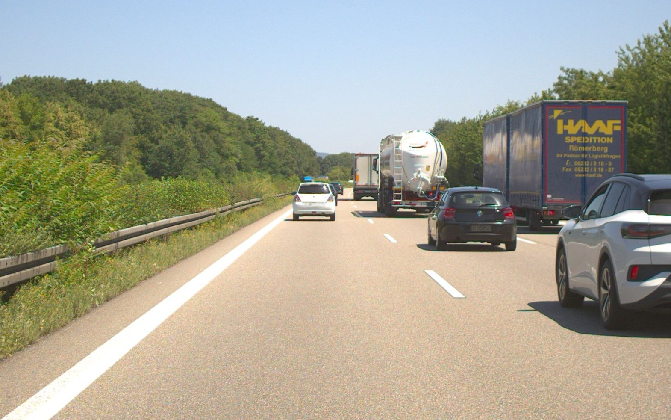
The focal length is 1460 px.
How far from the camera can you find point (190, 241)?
103ft

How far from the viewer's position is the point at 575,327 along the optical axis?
15.5m

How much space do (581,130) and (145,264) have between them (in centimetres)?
2254

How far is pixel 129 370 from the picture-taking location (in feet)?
38.6

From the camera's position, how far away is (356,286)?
21208 mm

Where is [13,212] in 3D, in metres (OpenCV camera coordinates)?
(-3.49, 0.03, 15.87)

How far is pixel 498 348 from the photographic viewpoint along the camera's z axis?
13.4 meters

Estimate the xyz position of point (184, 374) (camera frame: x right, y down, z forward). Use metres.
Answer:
(-1.19, 1.29, 11.58)

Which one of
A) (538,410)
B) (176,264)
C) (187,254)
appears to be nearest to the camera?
(538,410)

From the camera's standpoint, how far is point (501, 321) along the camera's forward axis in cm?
1610

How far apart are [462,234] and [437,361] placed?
18.7m

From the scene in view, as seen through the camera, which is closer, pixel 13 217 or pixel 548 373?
pixel 548 373

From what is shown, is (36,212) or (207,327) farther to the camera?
(36,212)

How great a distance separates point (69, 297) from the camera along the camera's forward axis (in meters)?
16.2

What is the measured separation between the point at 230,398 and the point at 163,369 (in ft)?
5.51

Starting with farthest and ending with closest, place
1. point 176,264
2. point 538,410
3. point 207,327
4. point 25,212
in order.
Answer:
point 176,264 → point 25,212 → point 207,327 → point 538,410

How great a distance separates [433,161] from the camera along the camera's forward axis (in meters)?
62.4

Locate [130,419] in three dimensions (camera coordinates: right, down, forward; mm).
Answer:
(-1326, 1341, 9478)

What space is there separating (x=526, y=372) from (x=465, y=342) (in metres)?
2.27

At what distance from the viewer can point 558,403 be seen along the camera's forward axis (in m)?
10.2

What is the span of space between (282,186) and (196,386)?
2716 inches

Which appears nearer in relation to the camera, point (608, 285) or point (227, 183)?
point (608, 285)

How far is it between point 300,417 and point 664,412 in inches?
96.7
